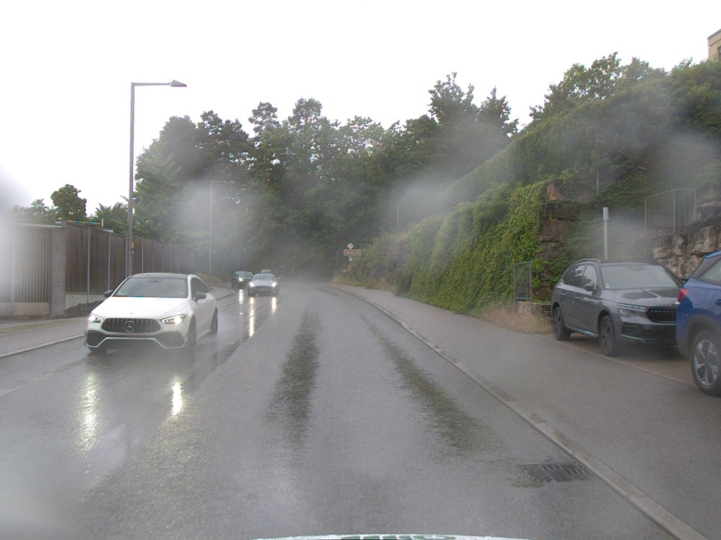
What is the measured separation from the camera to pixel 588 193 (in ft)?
62.3

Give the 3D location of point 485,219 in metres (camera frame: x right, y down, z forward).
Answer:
(3.93, -1.51, 22.88)

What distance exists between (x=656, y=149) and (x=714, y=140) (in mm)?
1369

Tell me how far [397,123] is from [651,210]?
63.0 meters

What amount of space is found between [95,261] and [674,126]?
70.1 ft

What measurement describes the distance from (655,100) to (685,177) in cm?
207

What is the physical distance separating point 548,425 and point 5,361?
8.88 metres

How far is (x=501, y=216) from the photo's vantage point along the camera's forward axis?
2187cm

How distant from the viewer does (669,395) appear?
8.25 m

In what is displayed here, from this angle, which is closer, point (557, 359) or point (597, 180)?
point (557, 359)

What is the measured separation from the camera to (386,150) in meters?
78.9

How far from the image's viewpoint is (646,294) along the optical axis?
11573mm

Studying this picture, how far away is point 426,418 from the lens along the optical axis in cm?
756

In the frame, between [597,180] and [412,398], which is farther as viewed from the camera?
[597,180]

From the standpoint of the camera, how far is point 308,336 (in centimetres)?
1671

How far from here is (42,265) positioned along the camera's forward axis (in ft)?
82.9

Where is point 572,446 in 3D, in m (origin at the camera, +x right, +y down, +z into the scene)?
(1.83, 1.46, 6.29)

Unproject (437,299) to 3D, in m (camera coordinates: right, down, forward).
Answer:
(2.97, 1.06, 28.08)

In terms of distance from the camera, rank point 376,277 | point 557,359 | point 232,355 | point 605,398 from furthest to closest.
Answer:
point 376,277 → point 232,355 → point 557,359 → point 605,398

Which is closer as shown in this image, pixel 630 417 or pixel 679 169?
pixel 630 417

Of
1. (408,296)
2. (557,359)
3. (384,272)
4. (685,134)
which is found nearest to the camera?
(557,359)

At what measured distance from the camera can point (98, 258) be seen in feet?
95.2

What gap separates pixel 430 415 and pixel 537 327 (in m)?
9.14
